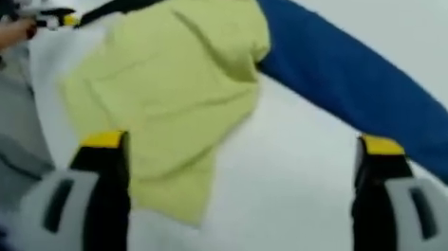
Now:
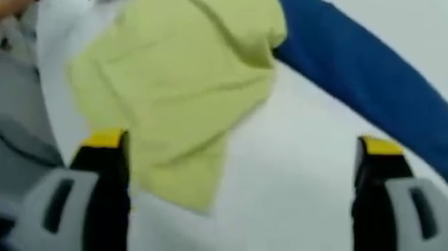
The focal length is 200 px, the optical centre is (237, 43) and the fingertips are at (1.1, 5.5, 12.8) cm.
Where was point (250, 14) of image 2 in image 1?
[233, 28]
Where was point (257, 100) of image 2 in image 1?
[243, 114]
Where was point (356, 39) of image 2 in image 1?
[341, 47]
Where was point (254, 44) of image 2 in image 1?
[238, 59]
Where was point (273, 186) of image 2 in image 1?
[264, 197]
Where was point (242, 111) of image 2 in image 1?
[229, 125]
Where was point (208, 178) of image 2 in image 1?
[199, 192]
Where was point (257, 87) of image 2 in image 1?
[242, 101]
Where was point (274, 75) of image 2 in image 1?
[259, 88]
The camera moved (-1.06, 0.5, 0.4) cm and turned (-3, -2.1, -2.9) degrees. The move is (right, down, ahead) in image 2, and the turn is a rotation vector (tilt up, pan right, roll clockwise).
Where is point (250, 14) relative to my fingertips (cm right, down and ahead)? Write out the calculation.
Same point in image 1: (233, 28)
Lens distortion: small
Without the rotation = (233, 28) rotated by (3, 2.1, 2.9) degrees = (241, 17)
Disparity in x = 241 - 250 = -9 px, too small to triangulate
Depth ≈ 29.7 cm
Right of the camera = (x - centre x) × depth / focal length = (250 - 237) × 29.7 / 200 = 1.9 cm
Down from the camera = (y - centre y) × depth / focal length = (14 - 43) × 29.7 / 200 = -4.3 cm
Offset = (right, down, depth) - fingertips = (1.9, -4.3, 29.7) - (1.1, 5.5, 12.8) = (0.8, -9.8, 16.9) cm
Would closing now pinch that exact spot? no
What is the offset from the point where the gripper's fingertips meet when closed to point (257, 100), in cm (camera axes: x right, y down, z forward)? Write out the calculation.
Same point in image 1: (243, 114)
Lens distortion: too large to triangulate
Depth ≈ 19.8 cm
Right of the camera ≈ 2.0 cm
Down from the camera ≈ 5.9 cm
Offset = (right, down, depth) - fingertips = (2.0, 5.9, 19.8) - (1.1, 5.5, 12.8) = (0.9, 0.4, 7.0) cm
Would closing now pinch that exact spot? no
